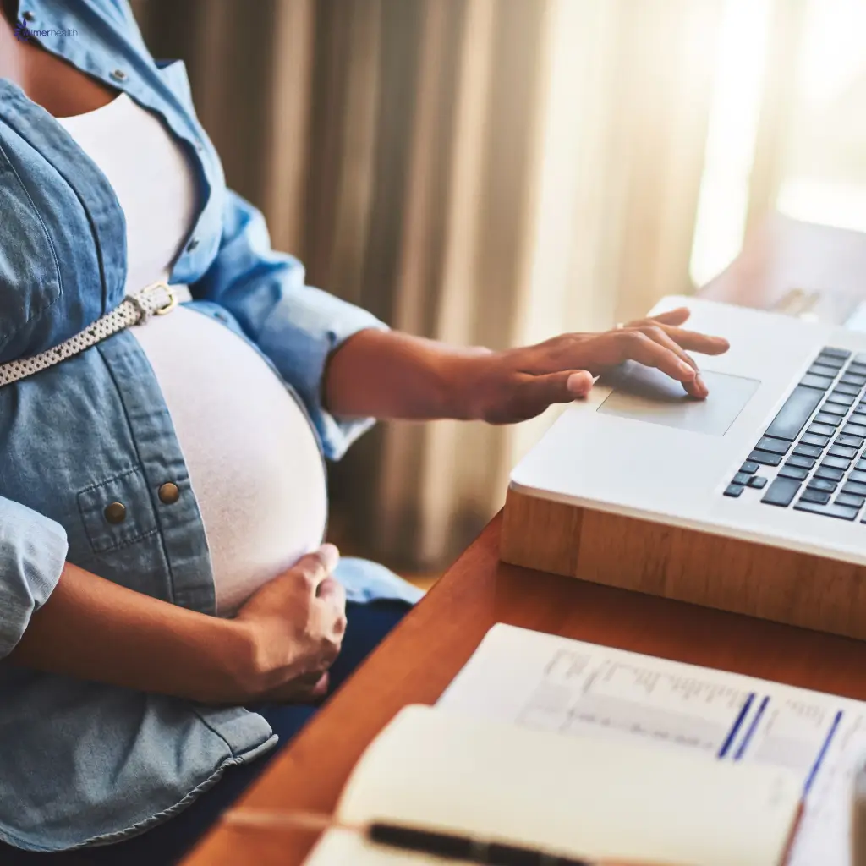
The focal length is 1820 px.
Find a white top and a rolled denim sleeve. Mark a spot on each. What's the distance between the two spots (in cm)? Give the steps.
White top: at (211, 370), depth ≈ 148.0 cm
Rolled denim sleeve: at (283, 315), depth ≈ 162.5 cm
Difference across the image ≈ 7.2 cm
Depth difference = 162.5 − 148.0 = 14.5 cm
Straight-line distance = √(difference across the image² + depth difference²) = √(7.2² + 14.5²) = 16.2 cm
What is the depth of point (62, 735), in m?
1.34
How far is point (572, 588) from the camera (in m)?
1.18
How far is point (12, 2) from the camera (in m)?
1.46
